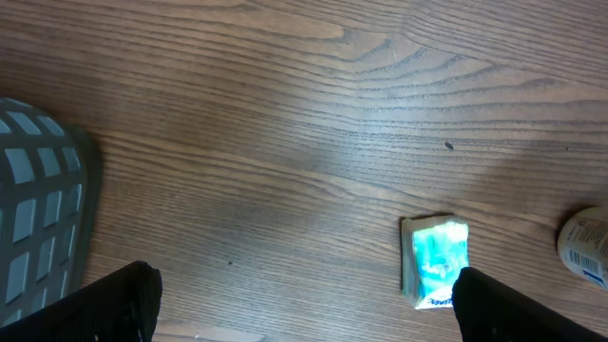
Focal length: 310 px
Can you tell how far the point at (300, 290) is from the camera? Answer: Depth: 284 mm.
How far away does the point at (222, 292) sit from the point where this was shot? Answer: It's roughly 282 mm from the lens.
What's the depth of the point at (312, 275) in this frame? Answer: It's 282 mm away.
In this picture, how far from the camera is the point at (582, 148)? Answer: That's 272 mm.
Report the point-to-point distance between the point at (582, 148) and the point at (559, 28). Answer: About 107 mm.
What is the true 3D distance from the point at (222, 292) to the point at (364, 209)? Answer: approx 149 mm
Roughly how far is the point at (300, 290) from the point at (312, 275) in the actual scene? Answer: They're about 17 mm apart.
